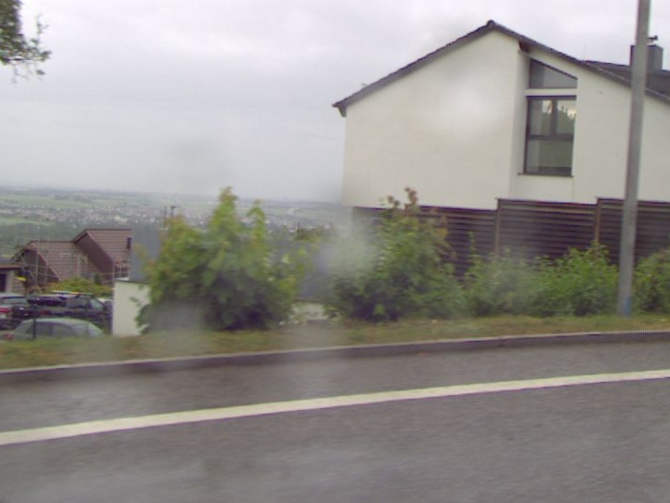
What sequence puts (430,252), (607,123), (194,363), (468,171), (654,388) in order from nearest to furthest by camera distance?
(654,388) → (194,363) → (430,252) → (607,123) → (468,171)

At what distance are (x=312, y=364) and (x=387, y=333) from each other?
1151 millimetres

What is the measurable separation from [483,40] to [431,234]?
17.1 m

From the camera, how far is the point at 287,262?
9203mm

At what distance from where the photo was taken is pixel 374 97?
28784 millimetres

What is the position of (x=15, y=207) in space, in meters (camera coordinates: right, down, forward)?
(-20.79, -2.77, 61.98)

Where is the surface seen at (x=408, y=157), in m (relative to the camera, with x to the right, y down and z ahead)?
(2.15, -2.69, 28.20)

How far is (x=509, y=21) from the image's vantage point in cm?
2605

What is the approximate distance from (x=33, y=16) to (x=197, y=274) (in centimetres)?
1127

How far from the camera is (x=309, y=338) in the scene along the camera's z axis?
26.5 ft

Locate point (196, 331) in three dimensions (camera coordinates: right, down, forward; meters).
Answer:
(-1.16, 0.64, 7.97)

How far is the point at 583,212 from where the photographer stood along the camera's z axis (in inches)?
794

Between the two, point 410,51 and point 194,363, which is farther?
point 410,51

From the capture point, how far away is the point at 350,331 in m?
8.43

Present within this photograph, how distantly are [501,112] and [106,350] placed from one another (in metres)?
20.8

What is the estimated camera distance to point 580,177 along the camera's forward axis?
25.9 metres

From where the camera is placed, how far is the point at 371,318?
904 cm

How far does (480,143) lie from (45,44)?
13.0 m

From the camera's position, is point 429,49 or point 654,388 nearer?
point 654,388

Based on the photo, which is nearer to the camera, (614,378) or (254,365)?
(614,378)

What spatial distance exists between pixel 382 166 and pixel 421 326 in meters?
20.3

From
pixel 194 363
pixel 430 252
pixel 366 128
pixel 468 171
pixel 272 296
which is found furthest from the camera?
pixel 366 128

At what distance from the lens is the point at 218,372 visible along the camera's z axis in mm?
8811
